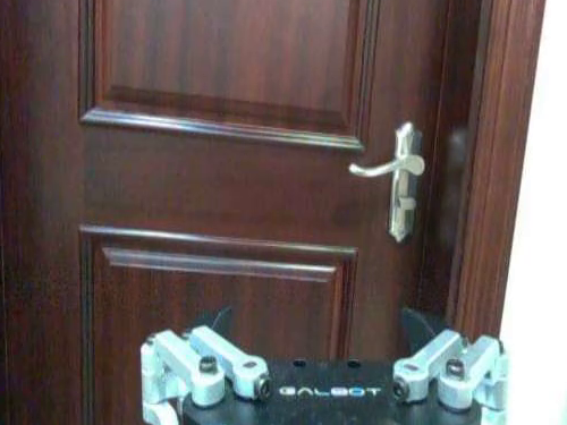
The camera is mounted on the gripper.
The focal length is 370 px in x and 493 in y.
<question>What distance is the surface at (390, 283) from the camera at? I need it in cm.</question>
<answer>62.6 cm, roughly.</answer>
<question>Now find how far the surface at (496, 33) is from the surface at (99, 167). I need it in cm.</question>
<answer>About 58.8 cm apart.</answer>
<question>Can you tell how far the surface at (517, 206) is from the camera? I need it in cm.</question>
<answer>About 49.1 cm.</answer>
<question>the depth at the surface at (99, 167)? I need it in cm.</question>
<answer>58.1 cm or so.</answer>
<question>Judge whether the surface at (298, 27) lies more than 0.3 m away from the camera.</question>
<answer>yes</answer>
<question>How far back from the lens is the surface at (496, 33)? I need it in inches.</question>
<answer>18.4 in, roughly.</answer>
